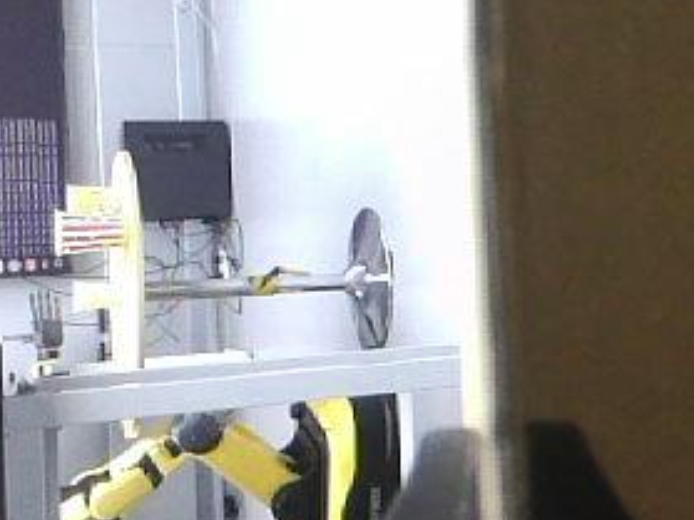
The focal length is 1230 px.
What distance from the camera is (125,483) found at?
10.344ft

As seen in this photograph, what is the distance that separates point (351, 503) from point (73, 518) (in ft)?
2.236

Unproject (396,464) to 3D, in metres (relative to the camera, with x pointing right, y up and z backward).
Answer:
(0.125, -0.501, -3.062)

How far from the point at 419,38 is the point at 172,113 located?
233.2cm

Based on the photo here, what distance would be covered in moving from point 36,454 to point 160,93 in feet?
12.410

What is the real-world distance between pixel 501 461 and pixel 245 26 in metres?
4.935

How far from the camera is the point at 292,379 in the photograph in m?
1.795

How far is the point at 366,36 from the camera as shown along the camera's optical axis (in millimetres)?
3523

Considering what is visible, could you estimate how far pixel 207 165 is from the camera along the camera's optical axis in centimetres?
518.8

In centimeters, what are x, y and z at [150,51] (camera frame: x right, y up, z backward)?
(-81.5, 87.9, -525.2)

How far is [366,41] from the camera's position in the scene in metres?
3.524

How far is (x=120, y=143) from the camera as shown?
518.8 cm

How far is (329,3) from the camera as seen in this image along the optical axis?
151.88 inches

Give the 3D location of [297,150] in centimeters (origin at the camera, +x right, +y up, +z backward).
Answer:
(-16.8, 37.4, -422.2)

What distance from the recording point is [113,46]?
522.0cm

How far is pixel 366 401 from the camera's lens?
3174 mm
